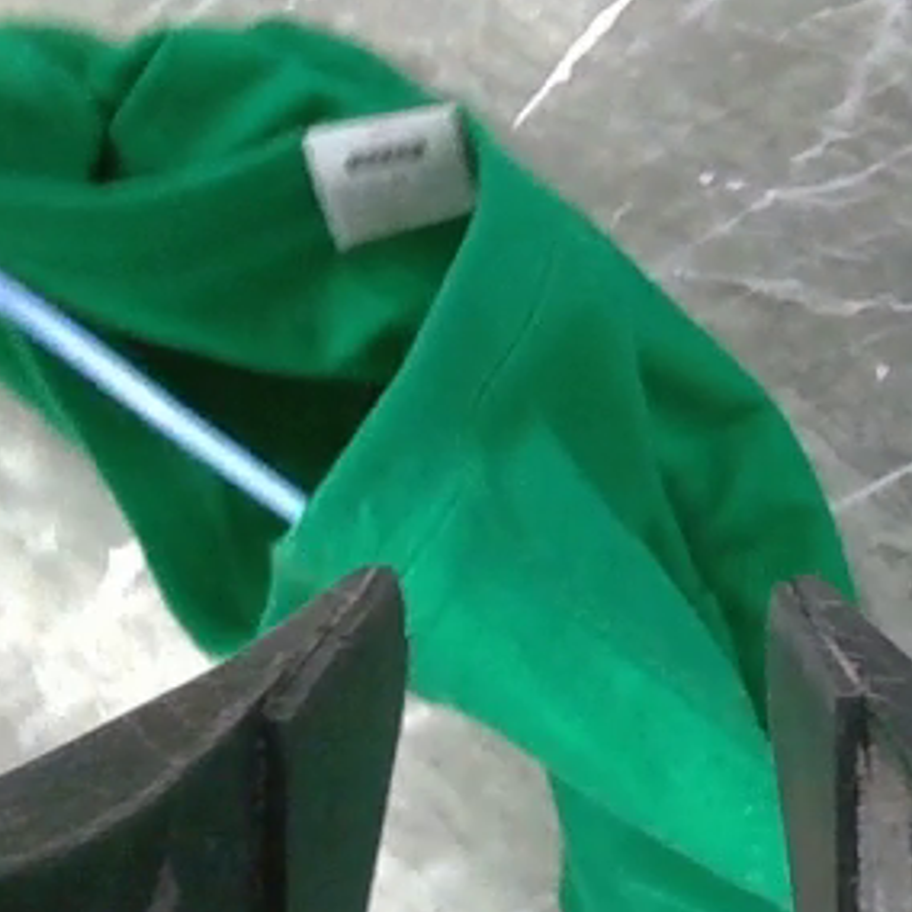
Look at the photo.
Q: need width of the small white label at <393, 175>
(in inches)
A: 1.2 in wide.
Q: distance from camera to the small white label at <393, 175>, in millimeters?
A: I'd estimate 256 mm.
